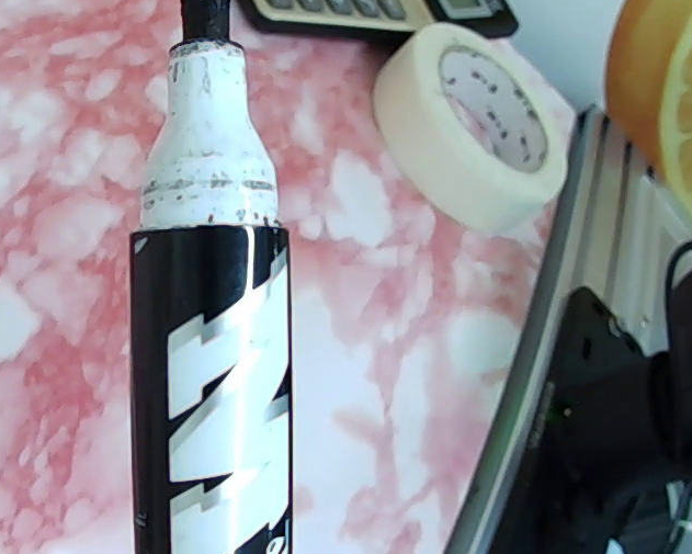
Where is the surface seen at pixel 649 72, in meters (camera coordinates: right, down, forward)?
(0.247, -0.157, 0.533)

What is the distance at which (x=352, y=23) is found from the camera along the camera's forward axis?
1.247 ft

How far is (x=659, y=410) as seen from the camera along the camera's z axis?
306 millimetres

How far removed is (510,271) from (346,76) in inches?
5.33

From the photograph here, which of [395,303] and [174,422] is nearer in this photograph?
[174,422]

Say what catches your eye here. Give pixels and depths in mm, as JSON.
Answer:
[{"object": "black-and-white whiteboard pen", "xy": [212, 414], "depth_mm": 62}, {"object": "masking tape roll", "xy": [476, 128], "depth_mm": 392}]

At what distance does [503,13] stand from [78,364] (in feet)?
1.149

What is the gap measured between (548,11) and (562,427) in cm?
33.7

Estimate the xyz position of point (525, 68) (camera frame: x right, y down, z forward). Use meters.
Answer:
(0.136, -0.150, 0.518)

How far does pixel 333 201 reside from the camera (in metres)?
0.337

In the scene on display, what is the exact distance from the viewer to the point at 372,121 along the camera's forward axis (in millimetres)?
379

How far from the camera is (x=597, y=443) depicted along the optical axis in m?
0.328

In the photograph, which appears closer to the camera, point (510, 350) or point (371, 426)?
point (371, 426)

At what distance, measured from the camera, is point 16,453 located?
208 millimetres

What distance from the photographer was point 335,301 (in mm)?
311

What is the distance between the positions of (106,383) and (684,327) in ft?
0.752

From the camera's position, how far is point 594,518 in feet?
1.101

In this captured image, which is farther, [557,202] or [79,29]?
[557,202]
